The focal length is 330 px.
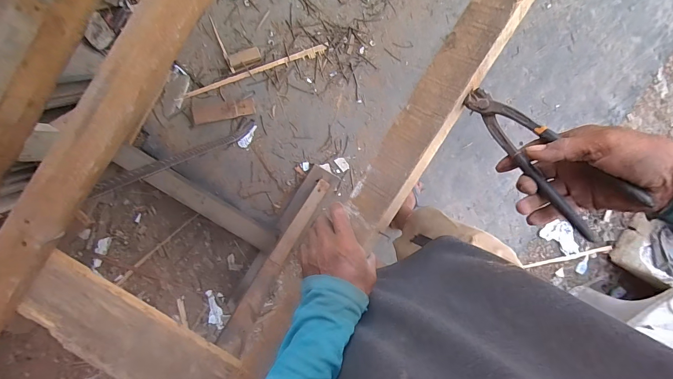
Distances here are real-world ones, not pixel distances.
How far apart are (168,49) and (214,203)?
789 mm

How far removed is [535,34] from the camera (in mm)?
1204

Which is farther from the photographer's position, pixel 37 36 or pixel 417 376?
pixel 37 36

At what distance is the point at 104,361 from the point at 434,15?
1.315 meters

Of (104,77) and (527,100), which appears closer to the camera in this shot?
(104,77)

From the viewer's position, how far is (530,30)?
1.198 meters

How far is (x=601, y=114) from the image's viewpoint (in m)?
1.250

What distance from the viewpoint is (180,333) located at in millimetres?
517

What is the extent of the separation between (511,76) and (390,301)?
1.112 meters

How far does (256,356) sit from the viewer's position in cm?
49.7

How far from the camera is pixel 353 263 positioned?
42.3 centimetres

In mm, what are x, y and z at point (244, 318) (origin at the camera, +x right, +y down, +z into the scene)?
(-195, 272, 691)

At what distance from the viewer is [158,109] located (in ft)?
3.883

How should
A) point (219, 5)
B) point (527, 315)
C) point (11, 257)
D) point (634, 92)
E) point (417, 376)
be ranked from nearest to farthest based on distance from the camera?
point (417, 376)
point (527, 315)
point (11, 257)
point (219, 5)
point (634, 92)

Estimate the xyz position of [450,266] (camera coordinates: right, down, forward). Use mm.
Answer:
(163, 109, 469)

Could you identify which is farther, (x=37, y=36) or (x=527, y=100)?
(x=527, y=100)

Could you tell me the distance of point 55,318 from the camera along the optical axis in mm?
518

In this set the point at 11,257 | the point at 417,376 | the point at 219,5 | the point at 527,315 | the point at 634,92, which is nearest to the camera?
the point at 417,376

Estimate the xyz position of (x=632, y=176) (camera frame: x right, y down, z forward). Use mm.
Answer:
(260, -11, 289)

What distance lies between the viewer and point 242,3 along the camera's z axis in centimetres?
113.6

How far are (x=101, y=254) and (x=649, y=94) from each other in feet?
7.240

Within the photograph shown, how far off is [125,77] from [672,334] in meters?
1.545

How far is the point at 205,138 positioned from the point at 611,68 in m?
1.541
